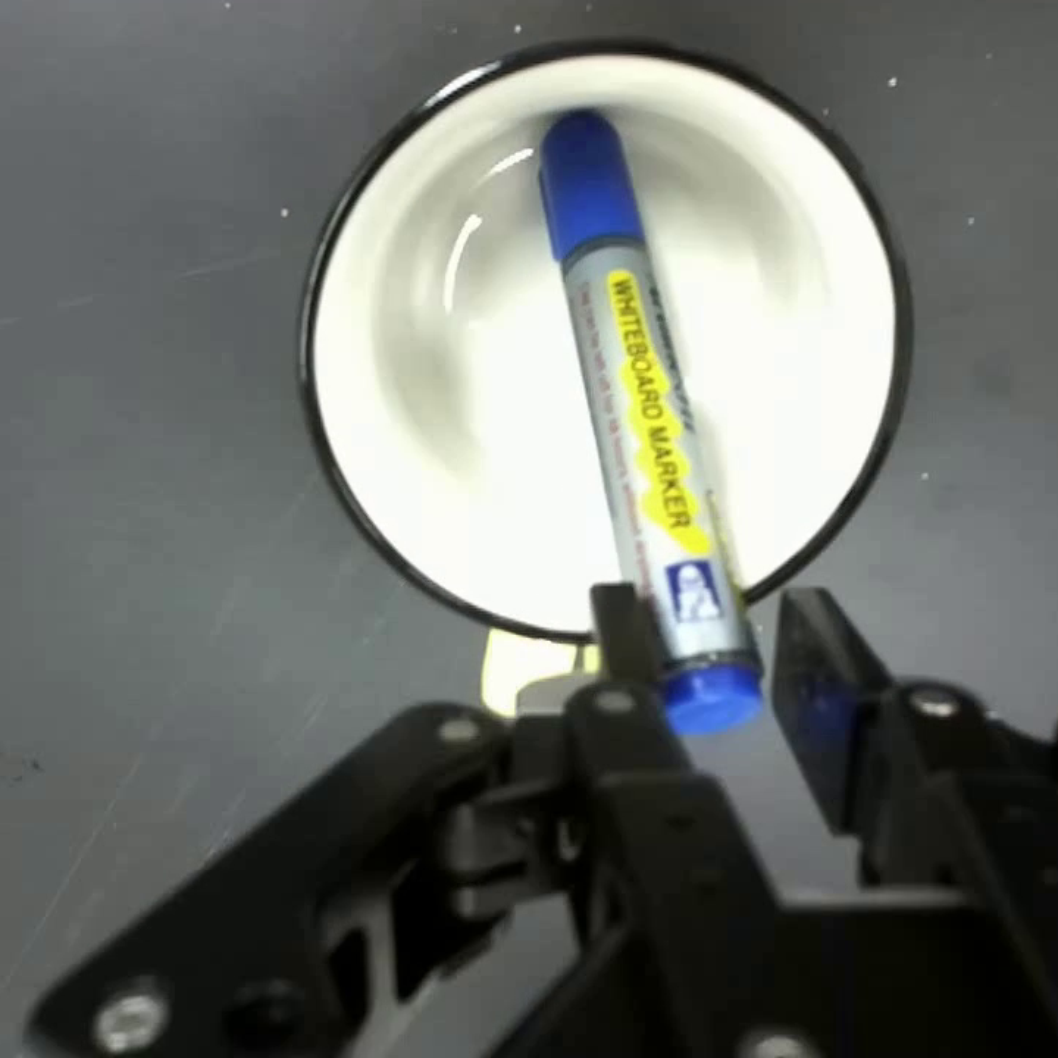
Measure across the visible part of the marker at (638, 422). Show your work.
Physical size ≈ 1.6 cm
Edges: (594, 434), (689, 409)
Apparent size = sqrt((689 - 594)^2 + (434 - 409)^2) = 98 px
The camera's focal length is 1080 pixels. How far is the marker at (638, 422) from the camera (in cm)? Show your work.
Depth = focal length * physical size / apparent size = 1080 * 1.6 / 98 = 17.6 cm
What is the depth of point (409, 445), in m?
0.179
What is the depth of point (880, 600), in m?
0.276
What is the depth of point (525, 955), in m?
0.318
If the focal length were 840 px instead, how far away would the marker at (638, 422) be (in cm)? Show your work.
Depth = focal length * physical size / apparent size = 840 * 1.6 / 98 = 13.7 cm
